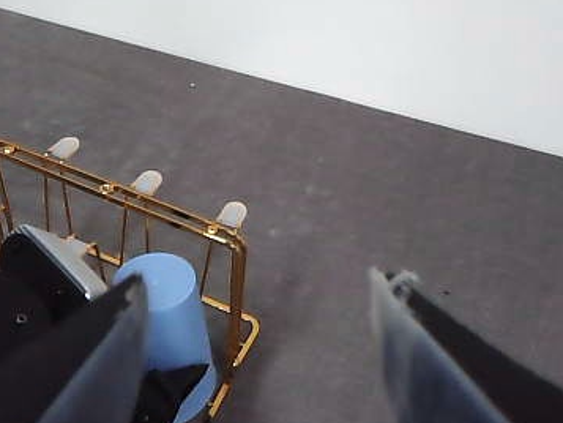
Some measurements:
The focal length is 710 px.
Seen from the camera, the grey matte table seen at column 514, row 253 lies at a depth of 76.4 cm.
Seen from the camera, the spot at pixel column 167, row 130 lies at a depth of 84.2 cm.
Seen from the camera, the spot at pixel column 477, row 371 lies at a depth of 9.6 cm.
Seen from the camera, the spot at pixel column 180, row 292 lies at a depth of 49.4 cm.
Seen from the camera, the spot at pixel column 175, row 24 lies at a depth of 93.0 cm.
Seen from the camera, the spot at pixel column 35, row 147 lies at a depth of 79.5 cm.
